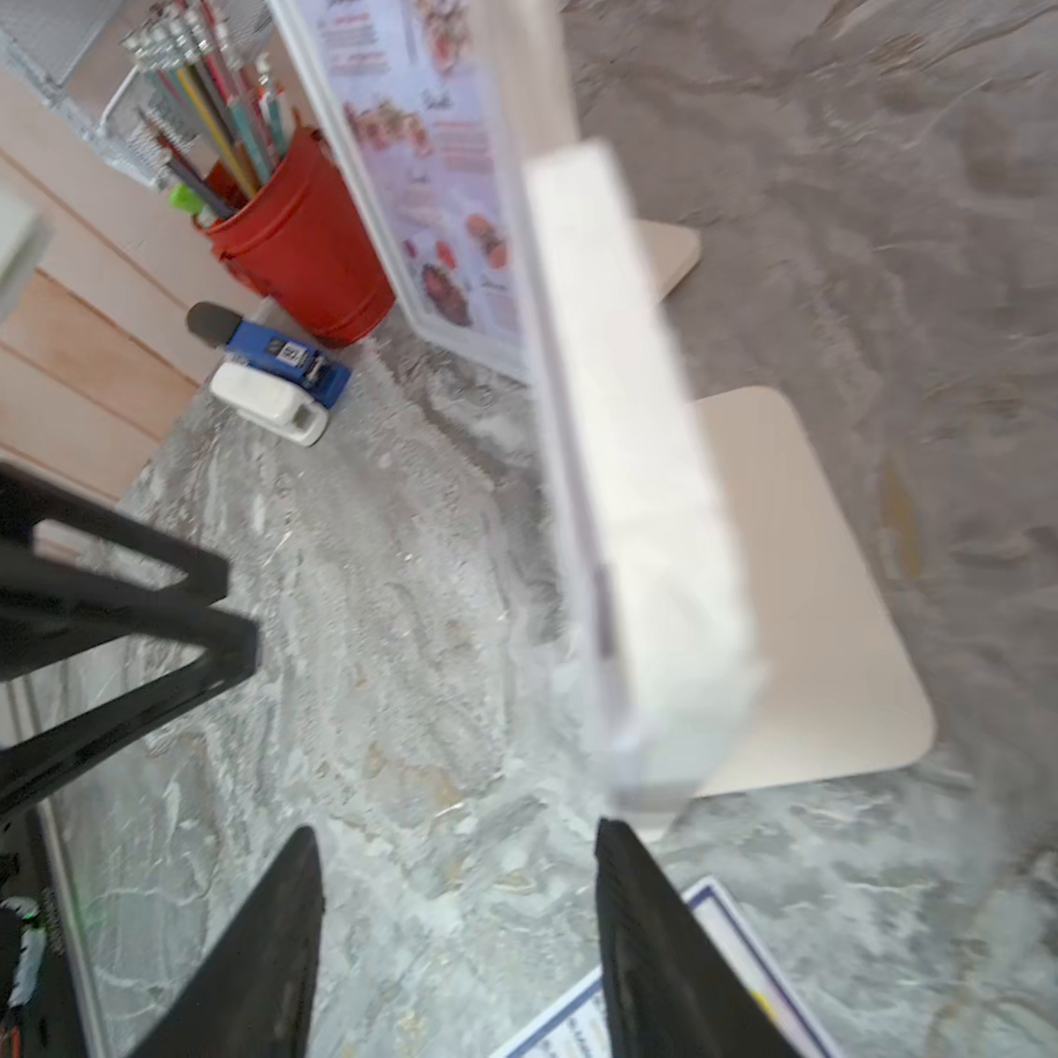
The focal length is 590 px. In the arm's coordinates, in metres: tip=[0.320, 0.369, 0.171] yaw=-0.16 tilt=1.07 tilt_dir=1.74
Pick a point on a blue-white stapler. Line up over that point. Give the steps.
Blue-white stapler: pixel (285, 367)
Where the gripper would land: (703, 874)
Error right in the image ≈ -0.222 m
Error up in the image ≈ 0.293 m
Image right, in the arm's axes = (cos(yaw), sin(yaw)) = (cos(-0.16), sin(-0.16)) = (0.987, -0.159)
Image up, in the arm's axes = (-sin(yaw), cos(yaw)) = (0.159, 0.987)
Move = error right · image right + error up · image up = -0.222 · (0.987, -0.159) + 0.293 · (0.159, 0.987) = (-0.173, 0.324) m
New position = tip + move = (0.320, 0.369) + (-0.173, 0.324) = (0.147, 0.693) m
Distance to move = √((-0.173)² + 0.324²) = 0.367 m
Lined up already (within 0.02 m)? 0.367 ≥ 0.02, so no
